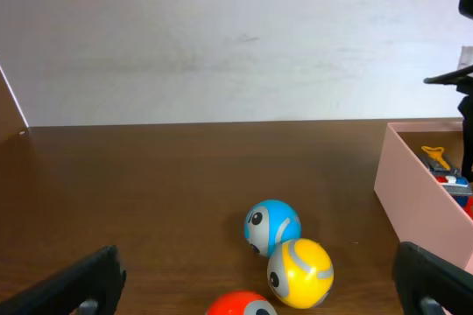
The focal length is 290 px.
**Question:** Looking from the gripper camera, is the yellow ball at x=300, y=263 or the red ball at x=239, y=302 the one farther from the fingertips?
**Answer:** yellow ball

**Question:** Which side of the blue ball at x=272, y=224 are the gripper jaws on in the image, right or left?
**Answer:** left

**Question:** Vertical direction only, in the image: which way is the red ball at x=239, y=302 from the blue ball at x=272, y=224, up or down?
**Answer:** down

